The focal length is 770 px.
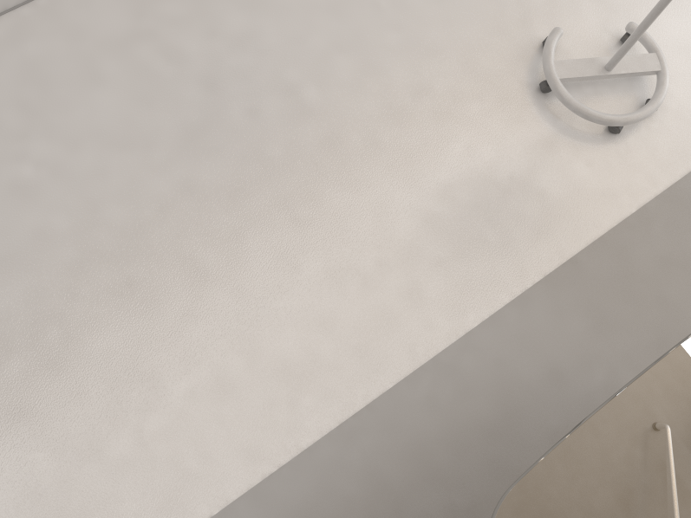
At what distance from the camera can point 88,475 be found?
101 inches

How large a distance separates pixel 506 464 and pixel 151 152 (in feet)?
5.76

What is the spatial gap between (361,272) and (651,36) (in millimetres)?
1648

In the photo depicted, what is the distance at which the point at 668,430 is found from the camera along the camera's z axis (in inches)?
83.7

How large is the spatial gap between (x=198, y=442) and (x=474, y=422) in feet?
3.22

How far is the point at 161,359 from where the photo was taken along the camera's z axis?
2.71 m

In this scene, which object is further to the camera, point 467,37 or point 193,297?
point 467,37

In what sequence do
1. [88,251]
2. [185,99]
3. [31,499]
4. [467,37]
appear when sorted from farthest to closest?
[467,37], [185,99], [88,251], [31,499]

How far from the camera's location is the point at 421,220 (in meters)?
3.01

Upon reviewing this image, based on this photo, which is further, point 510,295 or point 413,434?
point 510,295

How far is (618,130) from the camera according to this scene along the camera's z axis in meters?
3.22

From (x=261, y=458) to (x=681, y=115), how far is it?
2.27 meters

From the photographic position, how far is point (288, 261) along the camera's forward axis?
9.47 feet

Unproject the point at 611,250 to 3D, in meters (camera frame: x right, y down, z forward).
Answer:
(1.05, -0.03, 3.08)

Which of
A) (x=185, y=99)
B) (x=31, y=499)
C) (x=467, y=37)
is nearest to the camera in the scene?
(x=31, y=499)

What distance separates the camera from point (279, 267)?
9.43ft

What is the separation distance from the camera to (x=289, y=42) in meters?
3.18

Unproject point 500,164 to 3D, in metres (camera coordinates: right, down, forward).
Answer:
(0.63, -0.39, 3.14)

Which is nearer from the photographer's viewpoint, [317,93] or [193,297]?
[193,297]

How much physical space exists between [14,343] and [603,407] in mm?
1935

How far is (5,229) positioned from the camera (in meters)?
2.77

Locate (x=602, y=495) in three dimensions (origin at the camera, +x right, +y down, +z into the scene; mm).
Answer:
(670, 620, 2043)

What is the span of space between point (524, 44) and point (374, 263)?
1.23 meters
